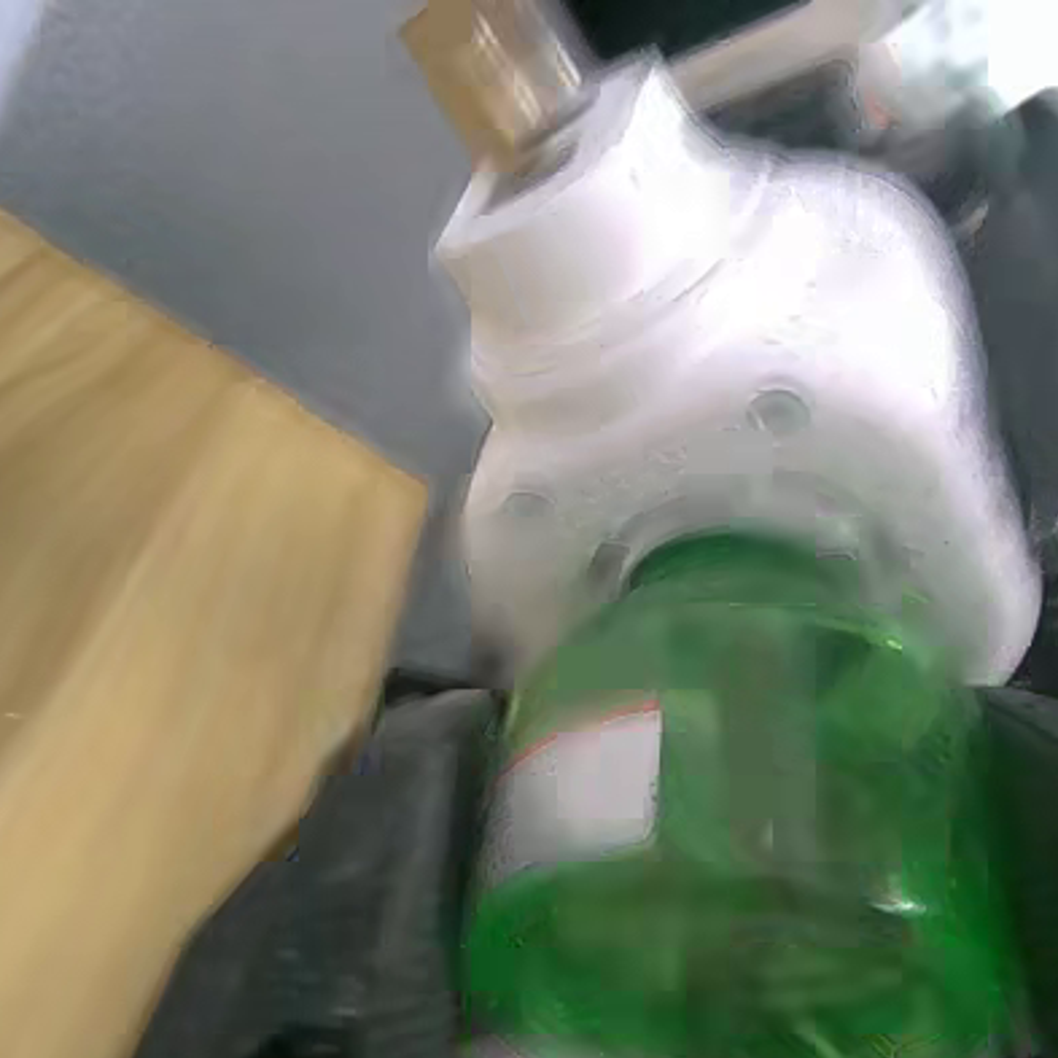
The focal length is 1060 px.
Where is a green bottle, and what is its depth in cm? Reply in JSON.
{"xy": [736, 876], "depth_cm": 6.9}
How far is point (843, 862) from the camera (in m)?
0.071
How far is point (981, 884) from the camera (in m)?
0.079
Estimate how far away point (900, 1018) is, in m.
0.076
